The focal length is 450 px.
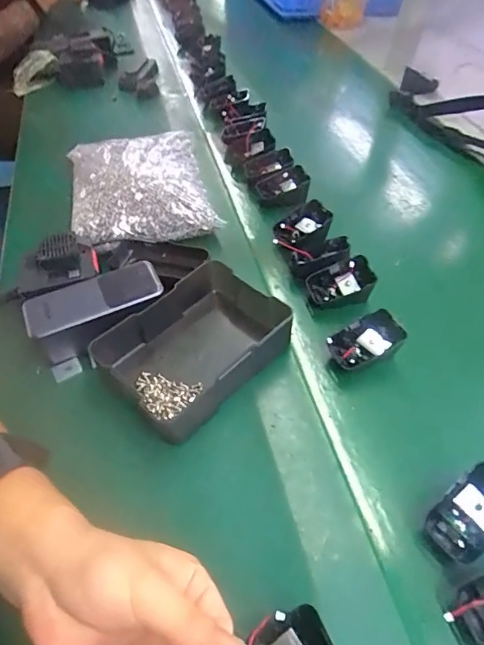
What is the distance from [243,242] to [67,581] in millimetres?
408

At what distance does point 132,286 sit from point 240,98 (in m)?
0.460

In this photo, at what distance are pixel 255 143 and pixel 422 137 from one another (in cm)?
41.0

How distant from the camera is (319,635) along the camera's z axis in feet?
0.868

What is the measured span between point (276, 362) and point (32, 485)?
0.743 ft

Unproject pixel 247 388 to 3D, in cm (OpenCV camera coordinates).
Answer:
(0.5, 6.1, 41.8)

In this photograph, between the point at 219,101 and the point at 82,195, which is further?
the point at 219,101

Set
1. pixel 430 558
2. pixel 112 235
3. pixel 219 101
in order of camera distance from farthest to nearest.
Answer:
pixel 219 101, pixel 112 235, pixel 430 558

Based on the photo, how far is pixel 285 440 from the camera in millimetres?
385

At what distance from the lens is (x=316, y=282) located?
501mm

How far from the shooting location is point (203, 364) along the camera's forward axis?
1.466ft

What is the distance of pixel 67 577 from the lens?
0.766 ft

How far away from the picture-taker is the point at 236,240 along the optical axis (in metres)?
0.552

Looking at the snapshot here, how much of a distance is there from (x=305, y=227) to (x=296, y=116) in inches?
29.13

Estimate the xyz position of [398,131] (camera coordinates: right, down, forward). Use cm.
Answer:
(31.9, -39.2, 91.6)

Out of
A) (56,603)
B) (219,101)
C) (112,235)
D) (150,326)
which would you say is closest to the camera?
(56,603)

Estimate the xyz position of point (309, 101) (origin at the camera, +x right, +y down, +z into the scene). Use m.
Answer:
(0.163, -0.535, 1.084)

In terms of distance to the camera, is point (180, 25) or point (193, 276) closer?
point (193, 276)

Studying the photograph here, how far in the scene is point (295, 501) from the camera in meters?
0.355

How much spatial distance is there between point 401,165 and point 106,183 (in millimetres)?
731

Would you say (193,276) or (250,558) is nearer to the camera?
(250,558)

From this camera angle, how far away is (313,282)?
0.501 m

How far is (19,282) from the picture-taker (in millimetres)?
459
